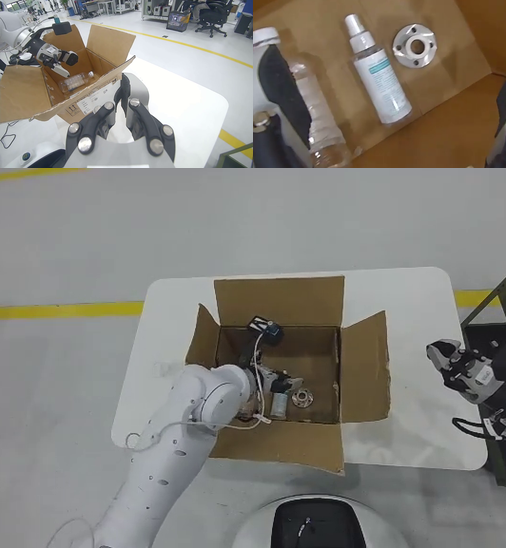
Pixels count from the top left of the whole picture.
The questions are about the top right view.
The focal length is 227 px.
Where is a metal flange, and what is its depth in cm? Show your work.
Position in the image: (414, 45)
Edge pixels: (407, 67), (422, 25)
Apparent span = √((422 - 407)² + (67 - 25)²) = 45 px
Physical span ≈ 5.6 cm
Depth = focal length · physical span / apparent span = 227 · 5.6 / 45 = 28.2 cm
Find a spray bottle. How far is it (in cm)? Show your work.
Position in the image: (378, 79)
Edge pixels: (349, 15), (399, 121)
Apparent span = √((399 - 349)² + (121 - 15)²) = 117 px
Physical span ≈ 13.4 cm
Depth = focal length · physical span / apparent span = 227 · 13.4 / 117 = 26.0 cm
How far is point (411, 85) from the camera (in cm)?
29.9
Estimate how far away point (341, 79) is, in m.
0.290
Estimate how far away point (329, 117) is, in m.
0.268
